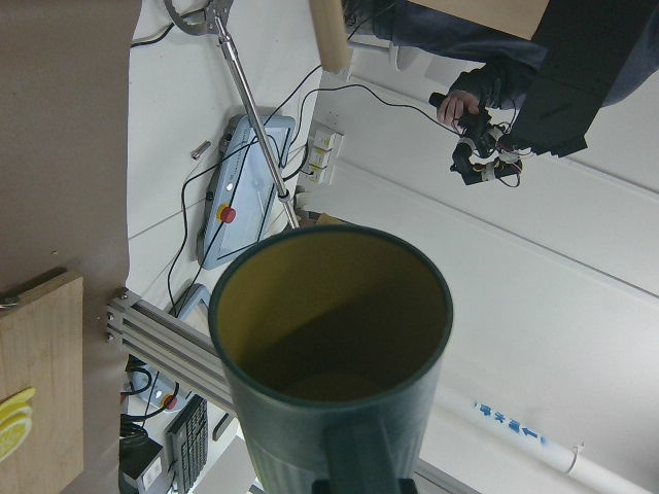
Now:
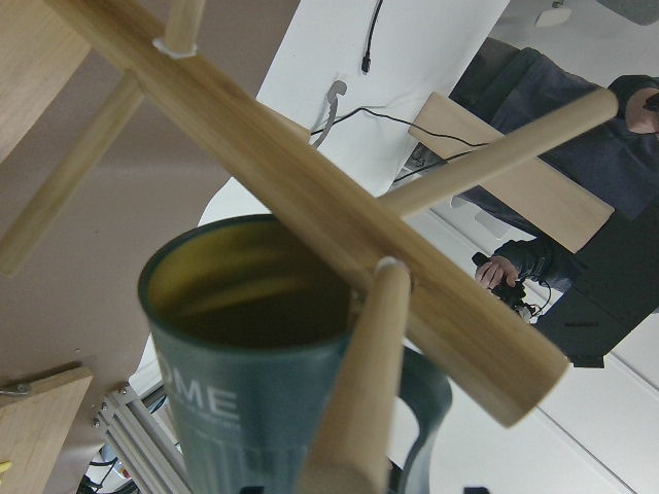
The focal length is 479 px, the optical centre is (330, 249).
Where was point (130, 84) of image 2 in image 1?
out of view
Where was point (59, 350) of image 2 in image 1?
[33, 253]
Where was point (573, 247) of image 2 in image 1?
[527, 34]
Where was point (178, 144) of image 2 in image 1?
out of view
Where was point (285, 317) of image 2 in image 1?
out of view
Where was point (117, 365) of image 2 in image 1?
[106, 268]
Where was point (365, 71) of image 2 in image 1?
out of view
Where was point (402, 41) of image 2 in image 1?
out of view
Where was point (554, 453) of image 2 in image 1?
[559, 278]
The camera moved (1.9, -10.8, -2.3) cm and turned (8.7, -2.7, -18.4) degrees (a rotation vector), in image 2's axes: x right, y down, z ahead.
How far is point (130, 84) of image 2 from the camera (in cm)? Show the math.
Match in image 1: out of view, so can't triangulate
Estimated depth: about 16.8 cm
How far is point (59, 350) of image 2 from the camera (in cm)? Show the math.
Match in image 1: (33, 253)
Lens distortion: small
With the camera's turn undone = (33, 253) rotated by (-8.7, 2.7, 18.4) degrees = (66, 236)
Disparity in y = 236 - 350 = -114 px
Pixels from centre = 236 - 249 = -13 px
Depth = (focal length * move down - pixels from centre * move ahead) / disparity = (479 * (-10.8) - (-13) * (-2.3)) / (-114) = (-5173.2 - 29.9) / (-114) = -5203.1 / (-114) = 45.6 cm
